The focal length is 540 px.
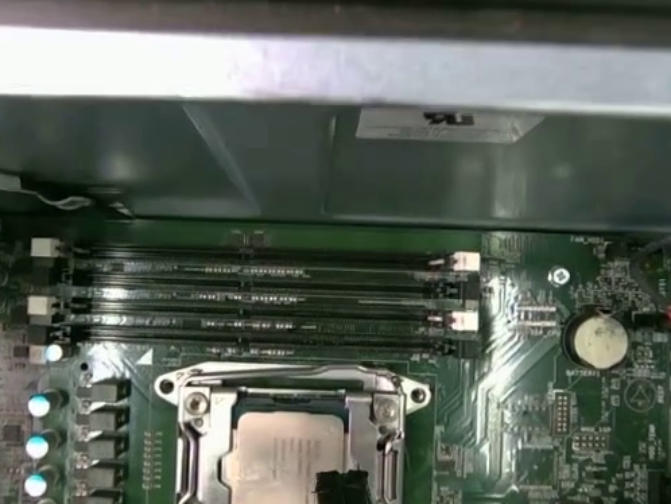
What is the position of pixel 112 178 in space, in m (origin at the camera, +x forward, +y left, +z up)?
(0.157, 0.066, 0.022)

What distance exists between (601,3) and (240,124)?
6.5 centimetres

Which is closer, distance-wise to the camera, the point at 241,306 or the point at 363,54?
the point at 363,54

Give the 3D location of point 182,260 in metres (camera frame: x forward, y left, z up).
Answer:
(0.201, 0.058, -0.003)

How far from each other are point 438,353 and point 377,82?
0.153m

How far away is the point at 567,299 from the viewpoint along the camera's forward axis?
0.683ft

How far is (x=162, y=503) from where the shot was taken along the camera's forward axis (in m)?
0.193

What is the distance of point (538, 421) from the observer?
0.666 ft

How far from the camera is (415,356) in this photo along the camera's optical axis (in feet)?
0.666

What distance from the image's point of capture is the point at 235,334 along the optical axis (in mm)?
198

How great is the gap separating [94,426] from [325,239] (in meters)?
0.110

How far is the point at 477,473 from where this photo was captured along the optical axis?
0.200m

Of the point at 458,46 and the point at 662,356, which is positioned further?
the point at 662,356

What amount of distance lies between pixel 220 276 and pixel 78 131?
3.73 inches

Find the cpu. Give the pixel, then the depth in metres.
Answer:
[284,456], 0.190 metres

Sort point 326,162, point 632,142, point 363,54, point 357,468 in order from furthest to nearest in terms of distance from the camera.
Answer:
point 357,468 → point 326,162 → point 632,142 → point 363,54

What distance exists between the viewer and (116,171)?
0.487 feet

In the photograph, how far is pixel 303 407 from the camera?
0.638 ft
